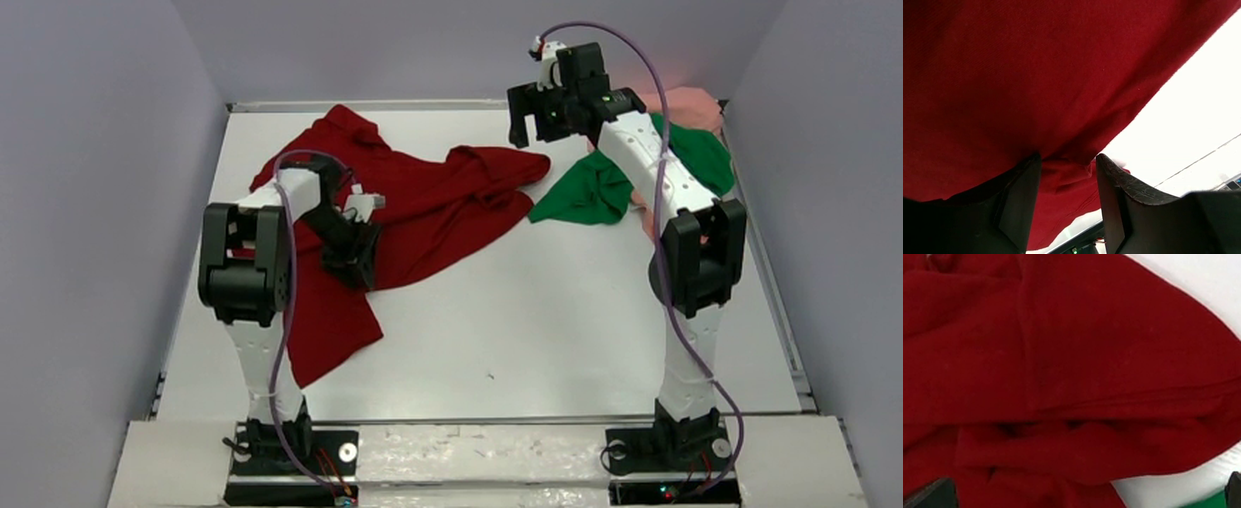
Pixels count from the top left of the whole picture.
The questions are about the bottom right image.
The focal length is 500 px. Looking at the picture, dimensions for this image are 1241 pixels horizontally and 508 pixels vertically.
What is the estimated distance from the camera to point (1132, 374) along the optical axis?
0.973 ft

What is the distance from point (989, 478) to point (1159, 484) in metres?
0.11

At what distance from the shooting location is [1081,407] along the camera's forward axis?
0.983 ft

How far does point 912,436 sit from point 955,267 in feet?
0.36

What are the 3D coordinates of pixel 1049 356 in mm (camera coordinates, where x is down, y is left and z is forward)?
(-13, 12, 291)

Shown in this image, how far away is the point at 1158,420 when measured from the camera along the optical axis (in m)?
0.30

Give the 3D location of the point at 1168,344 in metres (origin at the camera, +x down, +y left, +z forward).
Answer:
(-0.021, -0.057, 0.295)

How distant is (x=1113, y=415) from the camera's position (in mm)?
300

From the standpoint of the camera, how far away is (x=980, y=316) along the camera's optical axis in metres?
0.31

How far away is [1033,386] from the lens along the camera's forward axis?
292 mm

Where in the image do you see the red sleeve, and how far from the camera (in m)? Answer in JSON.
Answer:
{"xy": [955, 354], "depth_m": 0.309}

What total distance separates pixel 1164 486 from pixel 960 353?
150mm

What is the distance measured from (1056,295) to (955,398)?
0.284 feet

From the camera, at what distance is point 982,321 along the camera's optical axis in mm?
308

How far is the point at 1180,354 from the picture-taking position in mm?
294
